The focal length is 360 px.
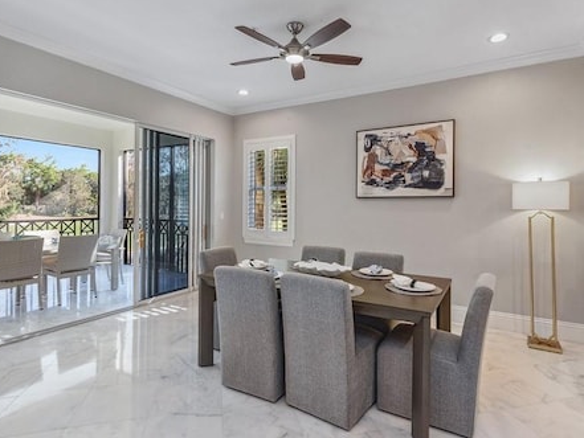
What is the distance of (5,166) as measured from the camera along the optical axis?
20.5 feet

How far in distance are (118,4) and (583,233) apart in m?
4.53

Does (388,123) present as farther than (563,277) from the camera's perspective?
Yes

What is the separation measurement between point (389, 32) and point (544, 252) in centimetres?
263

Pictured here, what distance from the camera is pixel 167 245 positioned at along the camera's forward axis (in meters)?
4.95

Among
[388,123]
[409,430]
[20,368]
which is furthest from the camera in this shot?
[388,123]

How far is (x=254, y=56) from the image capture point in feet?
12.1

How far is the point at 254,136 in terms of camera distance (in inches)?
216

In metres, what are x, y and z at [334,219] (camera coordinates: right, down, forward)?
(0.57, -0.01, 4.78)

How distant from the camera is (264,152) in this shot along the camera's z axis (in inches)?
212

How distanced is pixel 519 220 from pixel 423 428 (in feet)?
8.53

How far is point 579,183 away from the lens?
132 inches

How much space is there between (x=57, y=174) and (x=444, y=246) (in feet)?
22.9

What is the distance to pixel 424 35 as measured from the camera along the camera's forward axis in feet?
10.3

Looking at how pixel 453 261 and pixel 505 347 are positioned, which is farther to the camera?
pixel 453 261

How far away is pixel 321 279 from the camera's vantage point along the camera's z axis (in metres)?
2.04

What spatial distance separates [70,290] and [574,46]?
22.0 ft

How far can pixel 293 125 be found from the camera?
16.7 feet

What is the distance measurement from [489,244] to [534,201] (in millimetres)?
749

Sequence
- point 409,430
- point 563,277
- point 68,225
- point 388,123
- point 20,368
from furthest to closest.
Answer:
point 68,225, point 388,123, point 563,277, point 20,368, point 409,430

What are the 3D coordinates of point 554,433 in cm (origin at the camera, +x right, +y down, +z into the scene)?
(153, 125, 208)

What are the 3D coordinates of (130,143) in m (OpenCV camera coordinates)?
(-3.32, -1.56, 7.38)

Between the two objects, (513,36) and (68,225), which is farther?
(68,225)
